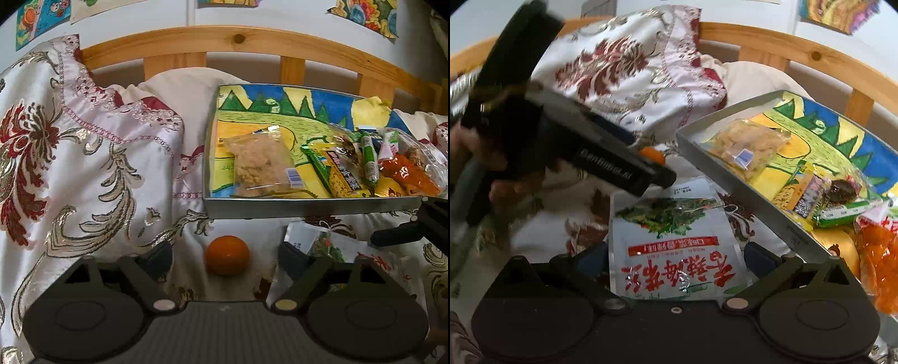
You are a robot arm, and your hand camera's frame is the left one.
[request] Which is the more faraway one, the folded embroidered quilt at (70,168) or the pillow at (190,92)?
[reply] the pillow
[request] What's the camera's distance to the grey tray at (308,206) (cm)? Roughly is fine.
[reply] around 19cm
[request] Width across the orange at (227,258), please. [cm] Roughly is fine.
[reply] around 3cm
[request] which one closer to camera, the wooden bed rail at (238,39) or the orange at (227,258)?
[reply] the orange
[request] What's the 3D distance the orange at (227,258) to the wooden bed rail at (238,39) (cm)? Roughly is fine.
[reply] around 36cm
